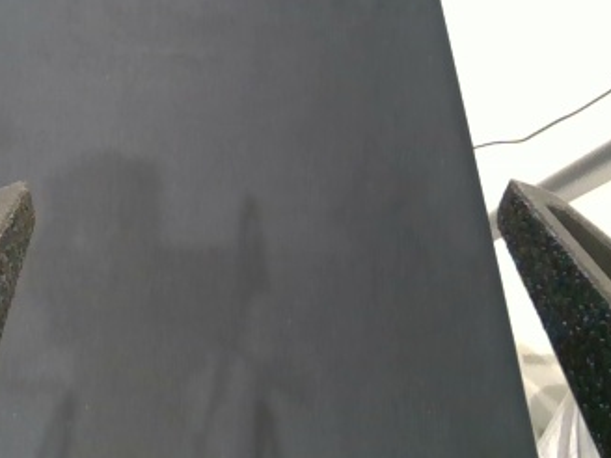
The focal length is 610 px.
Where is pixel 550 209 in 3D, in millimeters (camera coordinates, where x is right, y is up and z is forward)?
(44, 4, 119)

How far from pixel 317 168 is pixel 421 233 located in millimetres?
77

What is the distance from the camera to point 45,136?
0.33 metres

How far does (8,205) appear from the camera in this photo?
10.4 centimetres

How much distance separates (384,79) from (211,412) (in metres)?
0.25

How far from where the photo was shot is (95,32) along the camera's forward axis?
0.37 metres

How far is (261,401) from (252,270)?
0.239 feet

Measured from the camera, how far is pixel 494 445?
1.192ft

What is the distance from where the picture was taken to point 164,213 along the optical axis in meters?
0.34

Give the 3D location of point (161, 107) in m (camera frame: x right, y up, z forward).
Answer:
(-0.090, 0.076, 0.365)

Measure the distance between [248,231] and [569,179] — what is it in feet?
1.96

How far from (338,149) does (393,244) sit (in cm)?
7.0

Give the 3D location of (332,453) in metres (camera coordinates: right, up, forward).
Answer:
(0.013, -0.120, 0.330)

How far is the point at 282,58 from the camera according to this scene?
16.05 inches

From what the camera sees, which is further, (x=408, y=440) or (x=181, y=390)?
(x=408, y=440)

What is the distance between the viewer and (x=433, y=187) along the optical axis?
41.1 cm

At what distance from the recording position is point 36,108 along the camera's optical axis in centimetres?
33.8

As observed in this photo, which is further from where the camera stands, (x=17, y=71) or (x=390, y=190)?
(x=390, y=190)

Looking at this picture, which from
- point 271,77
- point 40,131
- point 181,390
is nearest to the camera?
point 181,390

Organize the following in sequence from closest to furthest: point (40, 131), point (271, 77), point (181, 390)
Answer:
point (181, 390)
point (40, 131)
point (271, 77)

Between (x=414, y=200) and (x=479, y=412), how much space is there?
13.3 centimetres

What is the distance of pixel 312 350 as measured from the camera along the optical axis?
0.35m
